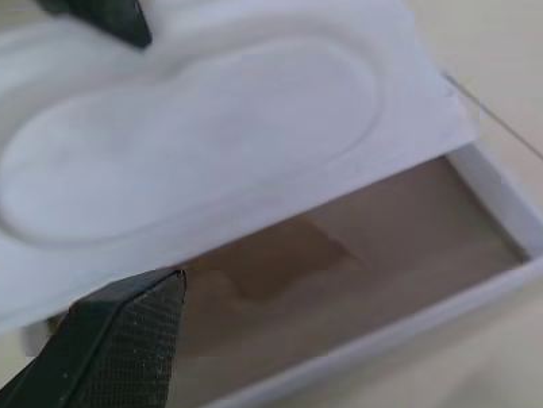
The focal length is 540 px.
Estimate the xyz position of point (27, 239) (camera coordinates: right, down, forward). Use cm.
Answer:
(-5.9, 0.9, 13.6)

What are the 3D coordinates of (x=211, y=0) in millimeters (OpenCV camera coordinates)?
(-18, -61, 168)

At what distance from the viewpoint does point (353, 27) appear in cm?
17.3

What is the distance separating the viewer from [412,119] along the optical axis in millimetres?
162

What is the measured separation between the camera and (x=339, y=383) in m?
0.163

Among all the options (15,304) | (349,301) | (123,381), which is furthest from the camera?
(349,301)

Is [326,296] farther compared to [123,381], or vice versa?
[326,296]

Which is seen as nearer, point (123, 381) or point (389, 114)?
point (123, 381)

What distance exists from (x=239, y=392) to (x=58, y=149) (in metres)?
0.085

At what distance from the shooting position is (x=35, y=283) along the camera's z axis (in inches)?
5.11

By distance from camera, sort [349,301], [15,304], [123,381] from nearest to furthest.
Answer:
[123,381], [15,304], [349,301]

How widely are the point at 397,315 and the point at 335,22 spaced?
0.098m

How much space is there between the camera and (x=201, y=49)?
164 millimetres

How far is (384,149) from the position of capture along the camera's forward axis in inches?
6.13

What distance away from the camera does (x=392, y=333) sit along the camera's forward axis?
17.3 cm

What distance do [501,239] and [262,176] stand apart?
0.362ft

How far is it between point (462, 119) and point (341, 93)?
3.9 centimetres

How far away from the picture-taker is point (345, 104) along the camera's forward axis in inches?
6.37

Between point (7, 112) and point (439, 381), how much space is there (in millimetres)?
149

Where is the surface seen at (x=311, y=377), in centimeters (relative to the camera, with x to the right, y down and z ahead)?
(1.2, 5.4, 16.1)

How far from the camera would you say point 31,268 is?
13.2 centimetres

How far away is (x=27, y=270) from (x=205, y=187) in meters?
0.048

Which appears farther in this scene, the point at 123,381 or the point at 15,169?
the point at 15,169
